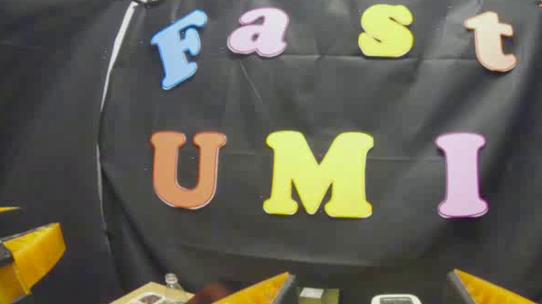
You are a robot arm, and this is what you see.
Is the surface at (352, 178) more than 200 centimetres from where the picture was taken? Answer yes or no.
No.

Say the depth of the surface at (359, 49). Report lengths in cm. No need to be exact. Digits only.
94

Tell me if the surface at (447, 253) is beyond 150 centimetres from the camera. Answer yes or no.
No.

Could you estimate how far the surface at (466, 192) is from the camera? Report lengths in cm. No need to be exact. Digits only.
76

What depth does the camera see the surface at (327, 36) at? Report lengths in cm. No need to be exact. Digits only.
98

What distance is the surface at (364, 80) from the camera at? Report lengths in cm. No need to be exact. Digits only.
92

